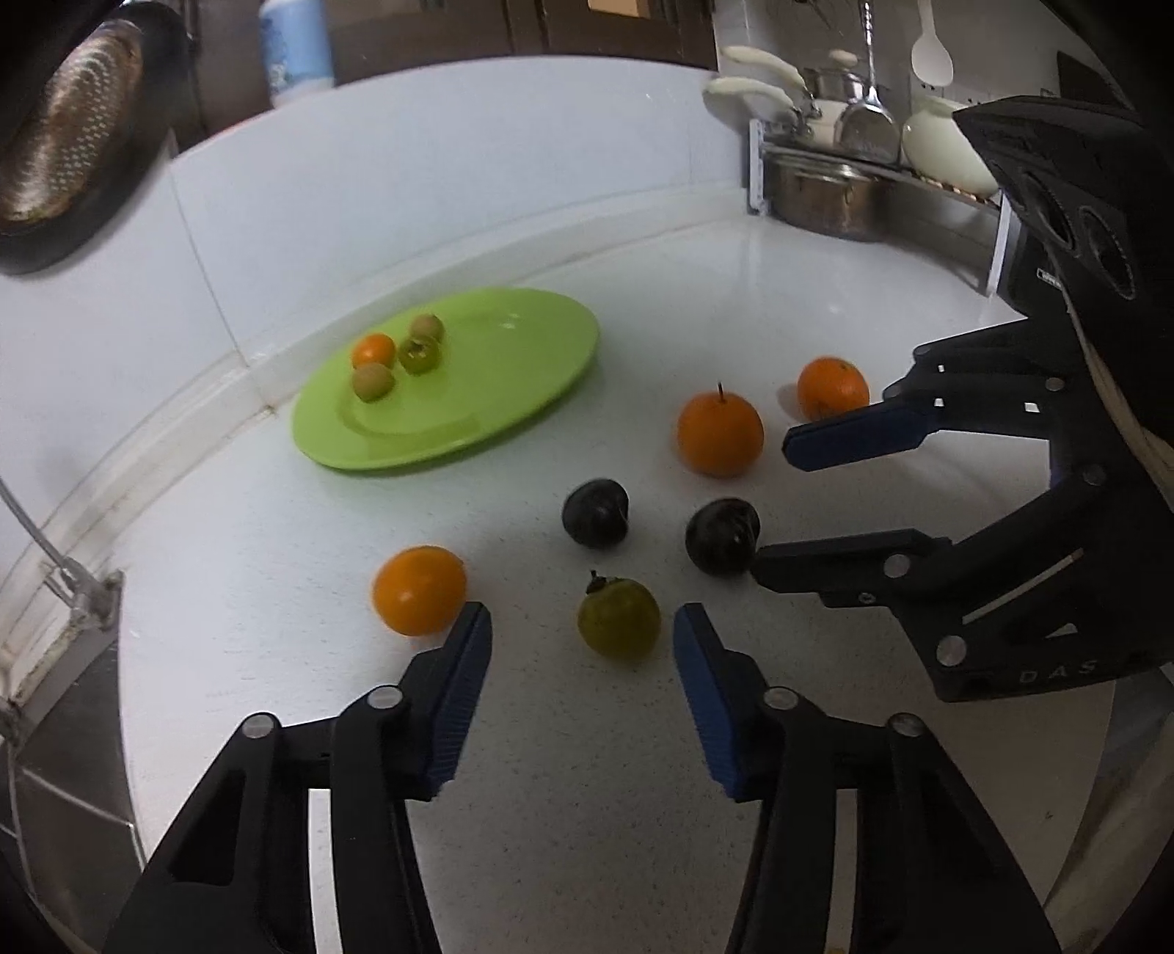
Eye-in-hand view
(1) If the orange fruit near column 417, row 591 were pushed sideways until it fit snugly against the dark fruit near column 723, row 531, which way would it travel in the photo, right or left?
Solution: right
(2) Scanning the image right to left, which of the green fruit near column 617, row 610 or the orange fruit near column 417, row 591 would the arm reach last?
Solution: the orange fruit
